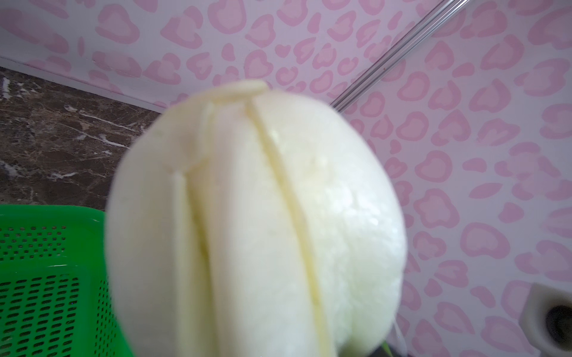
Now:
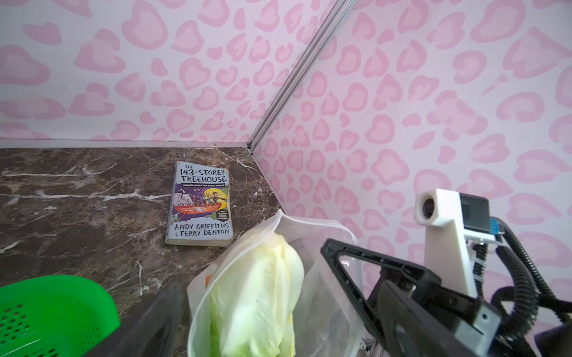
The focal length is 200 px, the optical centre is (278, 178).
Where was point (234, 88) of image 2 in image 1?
[290, 89]
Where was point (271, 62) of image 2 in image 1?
[332, 72]
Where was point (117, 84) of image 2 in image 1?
[189, 59]
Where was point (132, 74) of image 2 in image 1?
[204, 53]
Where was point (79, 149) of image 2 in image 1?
[142, 109]
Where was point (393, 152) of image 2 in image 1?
[443, 194]
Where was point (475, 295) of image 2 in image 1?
moved
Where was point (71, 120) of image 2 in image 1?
[143, 82]
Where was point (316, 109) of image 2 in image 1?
[365, 129]
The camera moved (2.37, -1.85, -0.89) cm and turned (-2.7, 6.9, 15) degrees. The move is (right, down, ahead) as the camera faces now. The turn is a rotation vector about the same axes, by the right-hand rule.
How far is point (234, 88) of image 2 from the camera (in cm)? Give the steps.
Match in image 1: (290, 89)
Lens distortion: small, but non-square pixels can throw off triangulation
Estimated depth ≈ 56.1 cm
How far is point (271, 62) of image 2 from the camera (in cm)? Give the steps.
Match in image 1: (332, 72)
Lens distortion: small, but non-square pixels can throw off triangulation
Estimated depth ≈ 56.4 cm
